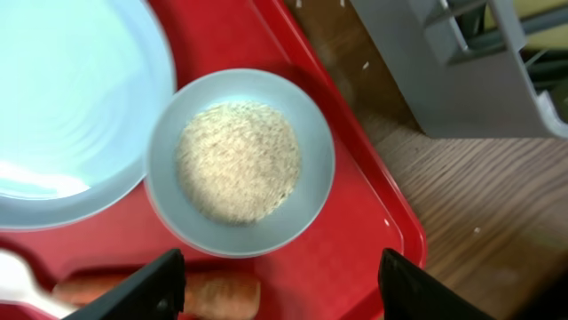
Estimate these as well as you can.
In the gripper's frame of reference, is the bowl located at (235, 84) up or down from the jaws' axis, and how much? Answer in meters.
For the arm to point straight at the bowl located at (235, 84), its up/down shift in the gripper frame is 0.033 meters up.

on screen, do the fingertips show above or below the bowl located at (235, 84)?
The fingertips appear below the bowl located at (235, 84) in the image.

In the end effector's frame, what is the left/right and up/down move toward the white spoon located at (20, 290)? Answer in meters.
It's 0.183 meters left and 0.096 meters down in the gripper's frame.

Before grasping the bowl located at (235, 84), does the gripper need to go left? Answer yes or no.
Yes

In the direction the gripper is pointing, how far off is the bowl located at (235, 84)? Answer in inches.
4.9 inches along the approach axis.

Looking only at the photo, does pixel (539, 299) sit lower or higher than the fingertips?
In the photo, pixel (539, 299) appears lower than the fingertips.

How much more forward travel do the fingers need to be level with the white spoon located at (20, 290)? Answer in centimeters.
Approximately 6.8 centimeters.

